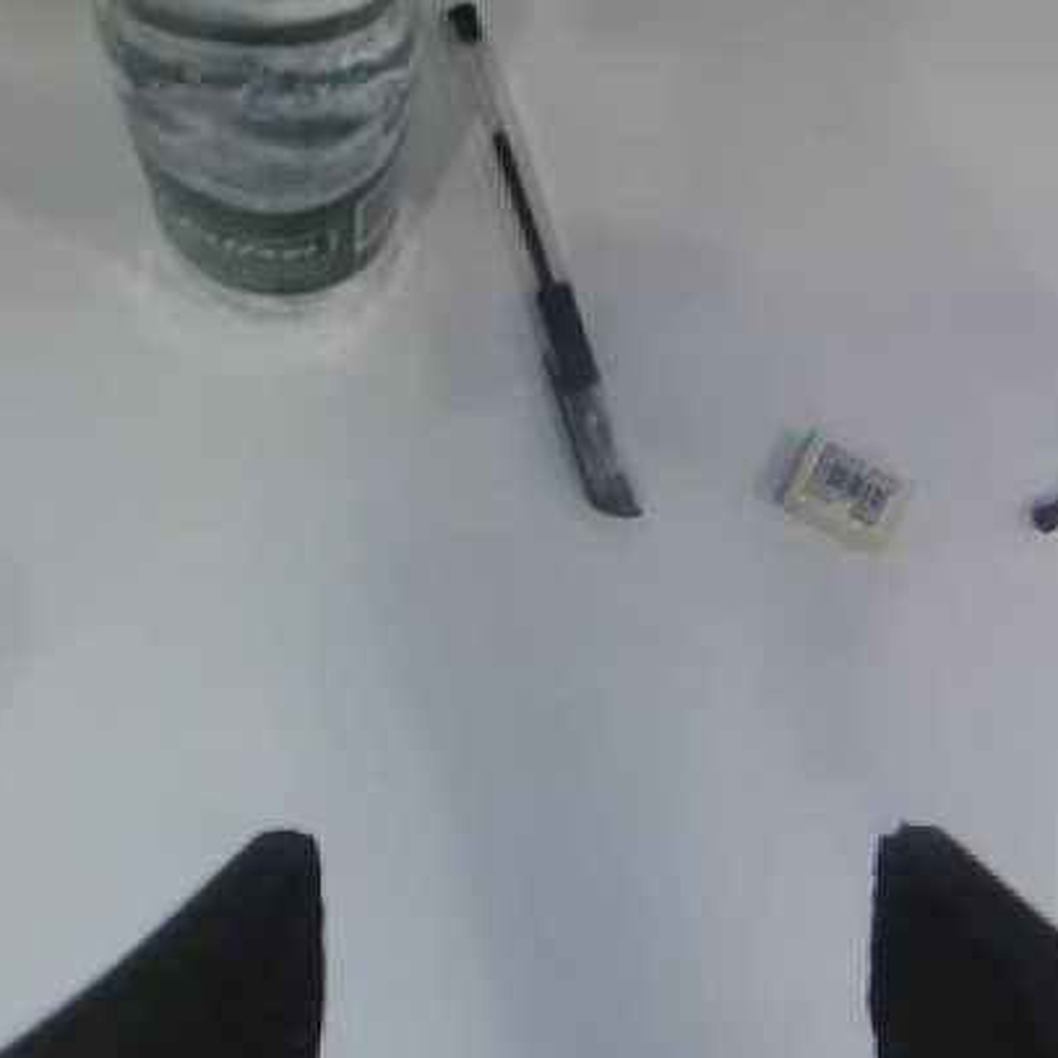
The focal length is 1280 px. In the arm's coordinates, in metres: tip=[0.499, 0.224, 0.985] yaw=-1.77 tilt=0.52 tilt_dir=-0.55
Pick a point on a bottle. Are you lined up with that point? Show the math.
Bottle: pixel (267, 105)
Going straight down, the gripper lands at: (426, 799)
Gap right in the image ~ -0.040 m
Gap up in the image ~ 0.129 m
Image right, in the arm's axes = (cos(yaw), sin(yaw)) = (cos(-1.77), sin(-1.77)) = (-0.198, -0.980)
Image up, in the arm's axes = (-sin(yaw), cos(yaw)) = (0.980, -0.198)
Move = gap right * image right + gap up * image up = -0.040 * (-0.198, -0.980) + 0.129 * (0.980, -0.198) = (0.134, 0.014) m
Goal = tip + move = (0.499, 0.224) + (0.134, 0.014) = (0.633, 0.238) m
Distance to move = sqrt(0.134**2 + 0.014**2) = 0.135 m
Lined up (within 0.02 m)? 0.135 >= 0.02, so no
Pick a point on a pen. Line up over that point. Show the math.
Pen: pixel (571, 371)
Going straight down, the gripper lands at: (426, 799)
Gap right in the image ~ 0.035 m
Gap up in the image ~ 0.114 m
Image right, in the arm's axes = (cos(yaw), sin(yaw)) = (cos(-1.77), sin(-1.77)) = (-0.198, -0.980)
Image up, in the arm's axes = (-sin(yaw), cos(yaw)) = (0.980, -0.198)
Move = gap right * image right + gap up * image up = 0.035 * (-0.198, -0.980) + 0.114 * (0.980, -0.198) = (0.105, -0.057) m
Goal = tip + move = (0.499, 0.224) + (0.105, -0.057) = (0.604, 0.167) m
Distance to move = sqrt(0.105**2 + (-0.057)**2) = 0.119 m
Lined up before moving (within 0.02 m)? 0.119 >= 0.02, so no
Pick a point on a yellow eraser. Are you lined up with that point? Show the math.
Yellow eraser: pixel (845, 493)
Going straight down, the gripper lands at: (426, 799)
Gap right in the image ~ 0.114 m
Gap up in the image ~ 0.084 m
Image right, in the arm's axes = (cos(yaw), sin(yaw)) = (cos(-1.77), sin(-1.77)) = (-0.198, -0.980)
Image up, in the arm's axes = (-sin(yaw), cos(yaw)) = (0.980, -0.198)
Move = gap right * image right + gap up * image up = 0.114 * (-0.198, -0.980) + 0.084 * (0.980, -0.198) = (0.060, -0.128) m
Goal = tip + move = (0.499, 0.224) + (0.060, -0.128) = (0.559, 0.096) m
Distance to move = sqrt(0.060**2 + (-0.128)**2) = 0.141 m
Lined up (within 0.02 m)? 0.141 >= 0.02, so no
